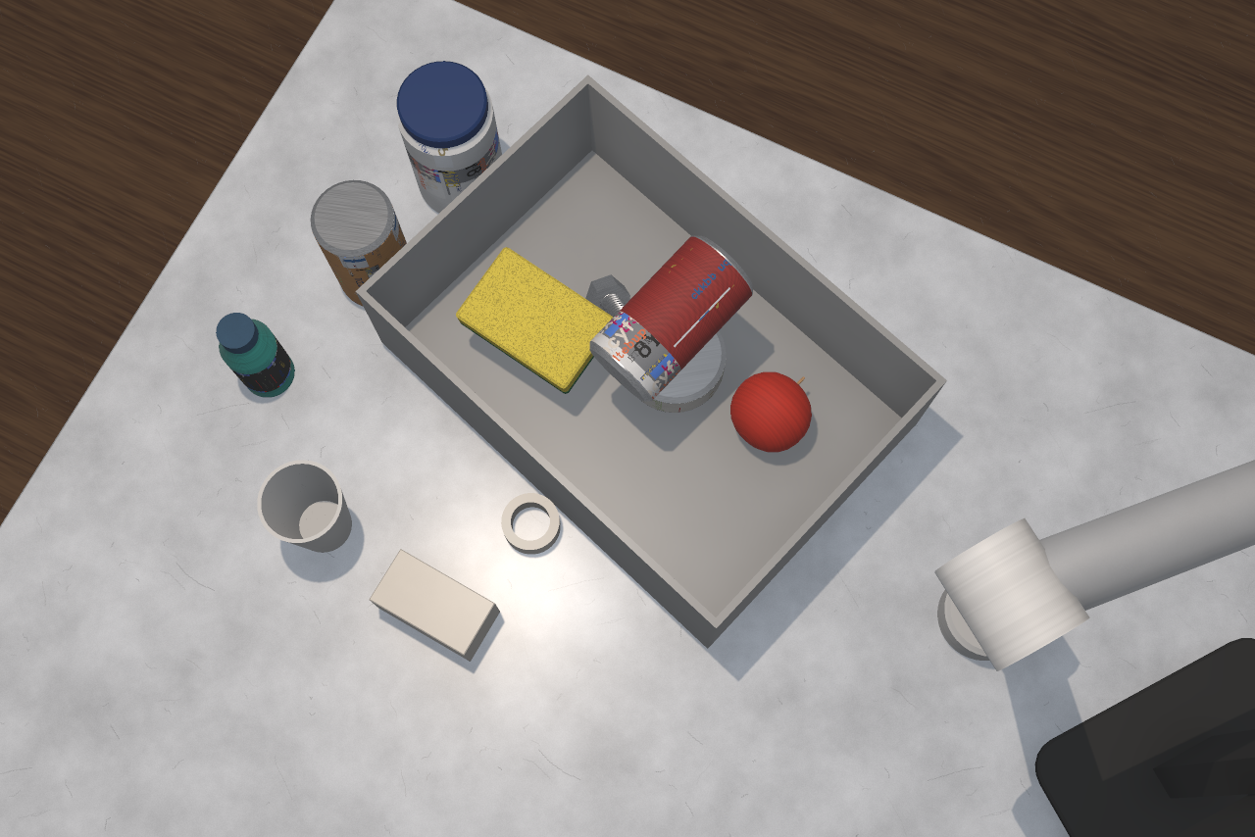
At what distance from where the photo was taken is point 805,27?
6.875ft

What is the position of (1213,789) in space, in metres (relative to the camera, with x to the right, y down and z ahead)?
(0.418, 0.265, 1.003)

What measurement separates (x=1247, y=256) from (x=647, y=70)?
2.951ft

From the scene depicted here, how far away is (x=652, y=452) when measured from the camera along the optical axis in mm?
1176

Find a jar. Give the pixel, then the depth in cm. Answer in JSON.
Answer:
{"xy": [446, 129], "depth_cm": 110.3}

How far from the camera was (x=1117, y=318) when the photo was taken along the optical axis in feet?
3.973

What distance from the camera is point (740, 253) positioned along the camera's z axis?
1174 mm

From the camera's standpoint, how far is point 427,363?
1.092 metres

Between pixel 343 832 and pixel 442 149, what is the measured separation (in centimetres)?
54.2

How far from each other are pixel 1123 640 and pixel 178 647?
0.762 meters

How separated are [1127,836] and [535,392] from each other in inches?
23.08

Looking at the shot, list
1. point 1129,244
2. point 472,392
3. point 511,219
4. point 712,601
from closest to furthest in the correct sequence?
1. point 472,392
2. point 712,601
3. point 511,219
4. point 1129,244

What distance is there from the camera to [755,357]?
47.20 inches

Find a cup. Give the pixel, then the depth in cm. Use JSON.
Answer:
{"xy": [305, 507], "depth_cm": 115.9}

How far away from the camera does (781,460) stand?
117.3 cm

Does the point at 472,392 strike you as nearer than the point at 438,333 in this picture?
Yes

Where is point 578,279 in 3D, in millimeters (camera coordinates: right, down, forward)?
(-42, -120, 1219)

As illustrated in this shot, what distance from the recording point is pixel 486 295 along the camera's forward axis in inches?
44.93

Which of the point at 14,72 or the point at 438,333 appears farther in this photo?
the point at 14,72
